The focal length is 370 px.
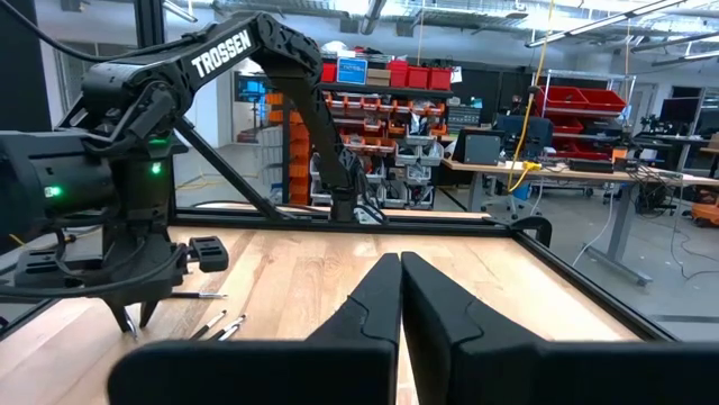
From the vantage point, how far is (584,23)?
14.650 feet

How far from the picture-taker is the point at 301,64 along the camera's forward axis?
1.660ft

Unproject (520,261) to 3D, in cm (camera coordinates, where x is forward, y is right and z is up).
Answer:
(66.0, 29.0, -10.3)

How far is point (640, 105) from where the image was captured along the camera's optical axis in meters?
4.850

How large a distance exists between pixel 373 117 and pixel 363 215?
158.7cm

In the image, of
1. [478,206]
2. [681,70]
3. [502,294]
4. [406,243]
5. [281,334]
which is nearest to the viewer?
[281,334]

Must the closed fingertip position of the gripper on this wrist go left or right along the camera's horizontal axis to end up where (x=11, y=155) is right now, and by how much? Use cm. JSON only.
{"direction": "left", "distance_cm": 24.4}

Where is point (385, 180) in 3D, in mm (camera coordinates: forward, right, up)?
(2313, 158, 152)

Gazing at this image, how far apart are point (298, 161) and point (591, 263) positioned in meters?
2.382

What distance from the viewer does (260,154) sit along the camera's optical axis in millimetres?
2861

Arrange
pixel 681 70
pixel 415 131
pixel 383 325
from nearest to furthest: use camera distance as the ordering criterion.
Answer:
pixel 383 325 → pixel 415 131 → pixel 681 70

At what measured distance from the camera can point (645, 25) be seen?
14.818ft

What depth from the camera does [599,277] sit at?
2.588m

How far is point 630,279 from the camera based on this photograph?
8.457 feet

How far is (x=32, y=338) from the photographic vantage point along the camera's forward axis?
38.0cm

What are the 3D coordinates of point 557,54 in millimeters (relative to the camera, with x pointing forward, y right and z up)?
(4839, 2634, 2006)

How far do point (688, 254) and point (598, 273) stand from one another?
1.188 m

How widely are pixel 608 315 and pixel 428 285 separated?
21.28 inches

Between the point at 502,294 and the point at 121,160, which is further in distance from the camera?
the point at 502,294

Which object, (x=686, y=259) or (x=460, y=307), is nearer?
(x=460, y=307)

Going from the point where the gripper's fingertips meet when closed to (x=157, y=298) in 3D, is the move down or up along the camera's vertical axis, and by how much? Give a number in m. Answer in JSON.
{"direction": "down", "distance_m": 0.069}

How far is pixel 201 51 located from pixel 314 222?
42.9 cm

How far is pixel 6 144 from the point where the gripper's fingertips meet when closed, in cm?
28.6

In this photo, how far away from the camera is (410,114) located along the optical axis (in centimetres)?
221.7

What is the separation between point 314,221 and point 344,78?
1614 millimetres

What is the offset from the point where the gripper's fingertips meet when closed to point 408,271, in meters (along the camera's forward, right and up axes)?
(-0.020, 0.001, 0.002)

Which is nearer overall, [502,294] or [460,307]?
[460,307]
